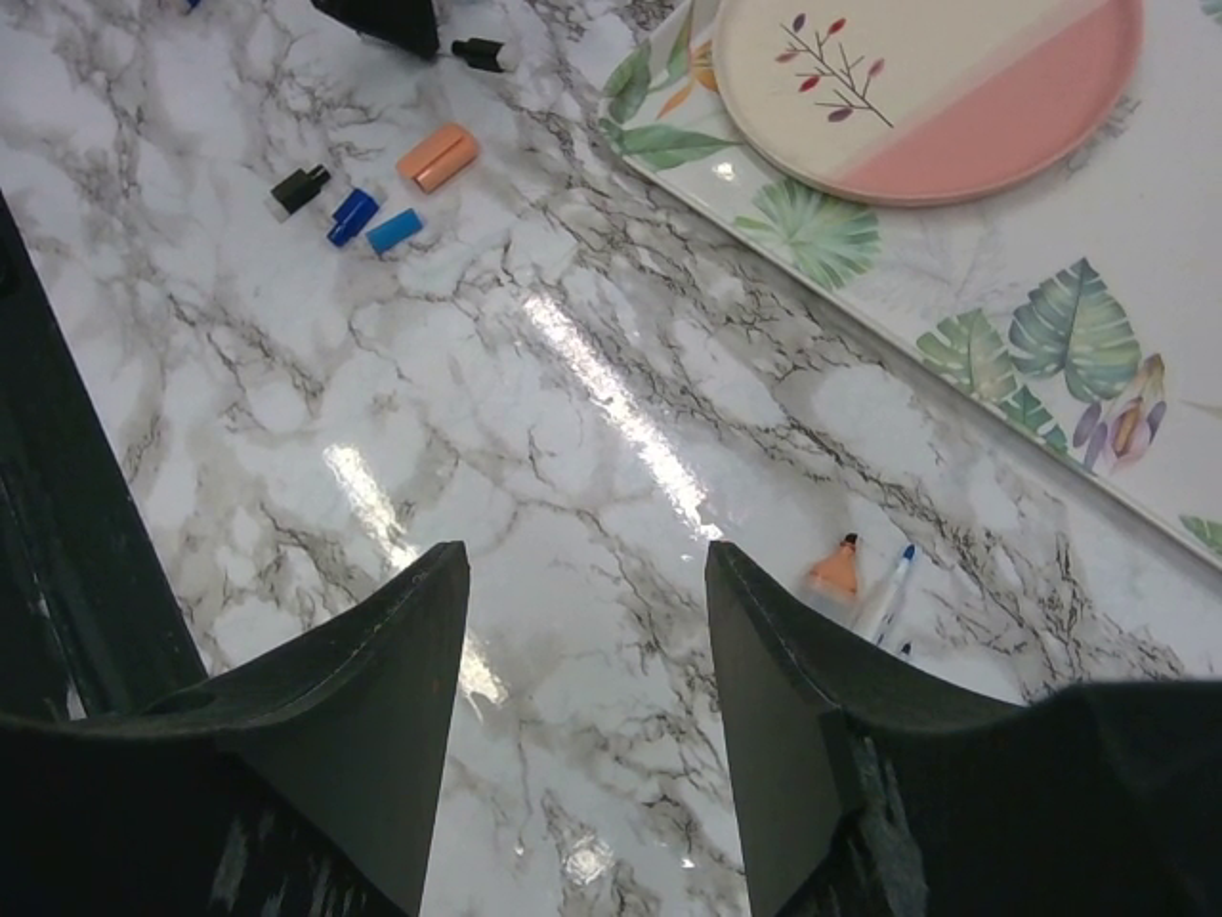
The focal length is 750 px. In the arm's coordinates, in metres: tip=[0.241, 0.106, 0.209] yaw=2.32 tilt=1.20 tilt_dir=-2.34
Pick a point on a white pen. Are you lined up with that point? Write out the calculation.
White pen: pixel (875, 619)
Going straight down, the gripper lands at: (664, 647)
Gap right in the image ≈ 0.090 m
Gap up in the image ≈ 0.008 m
Image right, in the arm's axes = (cos(yaw), sin(yaw)) = (cos(2.32), sin(2.32)) = (-0.681, 0.732)
Image up, in the arm's axes = (-sin(yaw), cos(yaw)) = (-0.732, -0.681)
Move = gap right × image right + gap up × image up = 0.090 × (-0.681, 0.732) + 0.008 × (-0.732, -0.681) = (-0.067, 0.060) m
Target = tip + move = (0.241, 0.106) + (-0.067, 0.060) = (0.174, 0.166) m
Distance to move = √((-0.067)² + 0.060²) = 0.090 m
Lined up (within 0.02 m)? 0.090 ≥ 0.02, so no
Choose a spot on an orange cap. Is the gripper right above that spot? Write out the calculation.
Orange cap: pixel (443, 153)
Going straight down, the gripper lands at: (664, 647)
Gap right in the image ≈ -0.112 m
Gap up in the image ≈ 0.266 m
Image right, in the arm's axes = (cos(yaw), sin(yaw)) = (cos(2.32), sin(2.32)) = (-0.681, 0.732)
Image up, in the arm's axes = (-sin(yaw), cos(yaw)) = (-0.732, -0.681)
Move = gap right × image right + gap up × image up = -0.112 × (-0.681, 0.732) + 0.266 × (-0.732, -0.681) = (-0.118, -0.263) m
Target = tip + move = (0.241, 0.106) + (-0.118, -0.263) = (0.123, -0.157) m
Distance to move = √((-0.118)² + (-0.263)²) = 0.288 m
Lined up (within 0.02 m)? 0.288 ≥ 0.02, so no
